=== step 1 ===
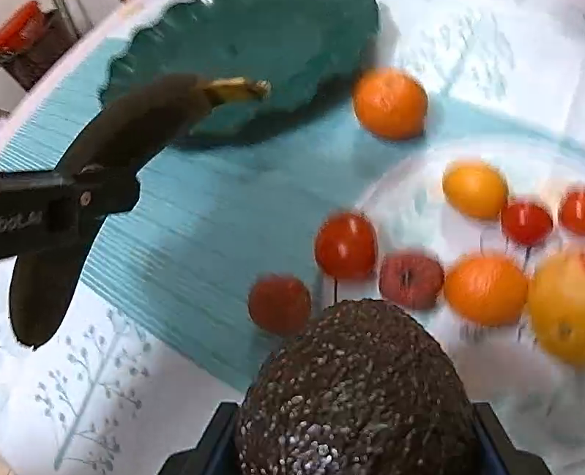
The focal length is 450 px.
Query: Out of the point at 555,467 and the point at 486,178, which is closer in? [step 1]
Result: the point at 555,467
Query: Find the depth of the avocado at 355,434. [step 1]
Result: 84 millimeters
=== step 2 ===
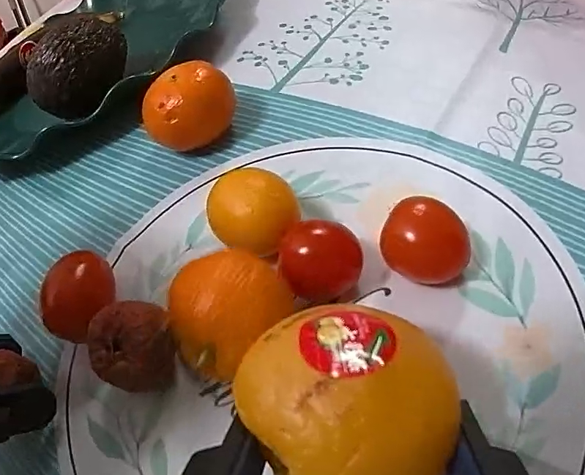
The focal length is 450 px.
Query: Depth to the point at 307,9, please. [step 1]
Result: 369 millimeters
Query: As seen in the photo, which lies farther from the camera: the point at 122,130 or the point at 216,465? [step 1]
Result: the point at 122,130
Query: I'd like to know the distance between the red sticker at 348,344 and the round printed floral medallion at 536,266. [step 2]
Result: 90 millimeters
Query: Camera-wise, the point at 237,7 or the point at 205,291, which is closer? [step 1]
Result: the point at 205,291
